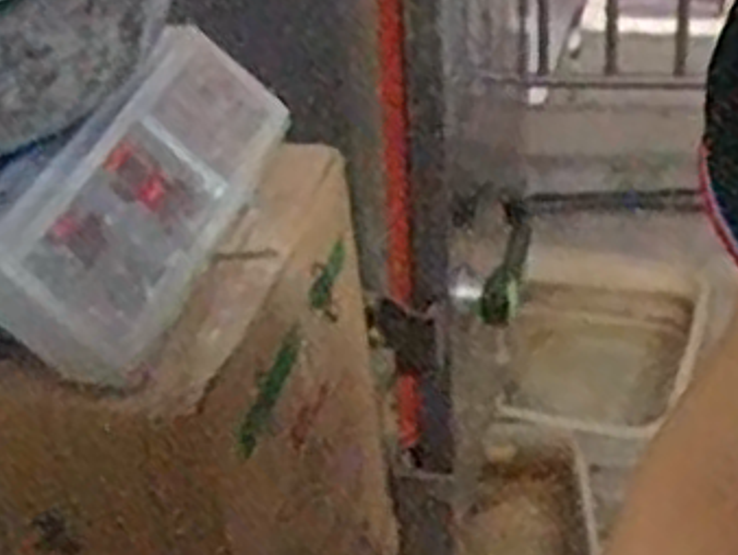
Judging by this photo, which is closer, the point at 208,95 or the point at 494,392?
the point at 208,95

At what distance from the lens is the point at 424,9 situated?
1.058 meters

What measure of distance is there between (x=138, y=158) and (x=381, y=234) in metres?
0.315

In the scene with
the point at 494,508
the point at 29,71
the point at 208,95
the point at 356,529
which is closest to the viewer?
the point at 29,71

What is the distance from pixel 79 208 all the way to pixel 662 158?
4.226 ft

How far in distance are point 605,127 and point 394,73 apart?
35.77 inches

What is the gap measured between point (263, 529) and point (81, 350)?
0.206 meters

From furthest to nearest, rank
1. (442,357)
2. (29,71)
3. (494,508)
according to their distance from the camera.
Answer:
(494,508)
(442,357)
(29,71)

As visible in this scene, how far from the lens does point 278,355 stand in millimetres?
839

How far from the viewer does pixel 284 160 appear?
899 millimetres

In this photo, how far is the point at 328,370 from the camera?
0.916 metres

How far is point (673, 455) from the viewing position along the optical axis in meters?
0.440

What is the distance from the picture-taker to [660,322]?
1.732 m

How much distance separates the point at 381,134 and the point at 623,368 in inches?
29.02

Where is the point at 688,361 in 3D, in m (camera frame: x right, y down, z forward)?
(0.360, 0.096, 1.574)

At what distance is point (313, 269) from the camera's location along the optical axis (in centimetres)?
87.8

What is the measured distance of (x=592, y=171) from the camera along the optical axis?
73.87 inches

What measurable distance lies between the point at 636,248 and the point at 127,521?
1.135m

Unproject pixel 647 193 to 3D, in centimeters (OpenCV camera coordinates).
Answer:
(37.2, -11.2, 187.8)

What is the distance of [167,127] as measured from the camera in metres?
0.843

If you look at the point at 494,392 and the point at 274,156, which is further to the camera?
the point at 494,392

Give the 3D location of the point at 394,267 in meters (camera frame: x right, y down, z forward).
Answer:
(0.020, -0.008, 1.125)

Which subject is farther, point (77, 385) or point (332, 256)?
point (332, 256)
